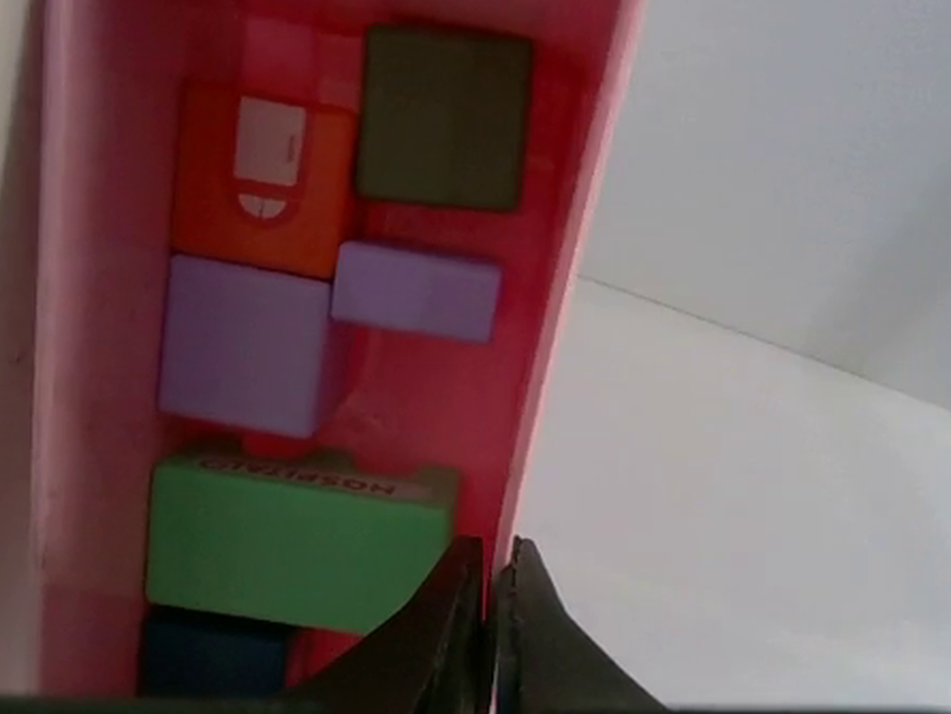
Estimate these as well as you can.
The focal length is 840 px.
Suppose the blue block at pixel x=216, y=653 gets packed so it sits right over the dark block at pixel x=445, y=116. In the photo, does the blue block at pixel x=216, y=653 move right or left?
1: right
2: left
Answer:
1
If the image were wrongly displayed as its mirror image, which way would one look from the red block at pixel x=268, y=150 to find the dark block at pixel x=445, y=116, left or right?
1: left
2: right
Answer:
1
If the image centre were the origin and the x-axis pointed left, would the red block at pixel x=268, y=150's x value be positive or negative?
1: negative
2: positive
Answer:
2
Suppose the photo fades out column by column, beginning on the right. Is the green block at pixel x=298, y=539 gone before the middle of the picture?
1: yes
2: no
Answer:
2
